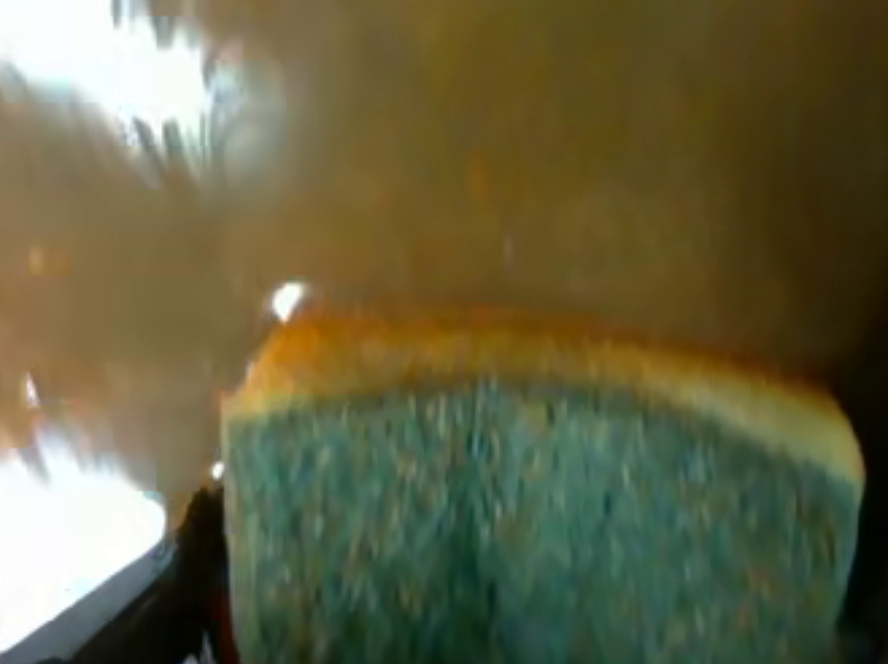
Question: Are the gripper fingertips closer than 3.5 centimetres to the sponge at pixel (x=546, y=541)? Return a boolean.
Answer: true

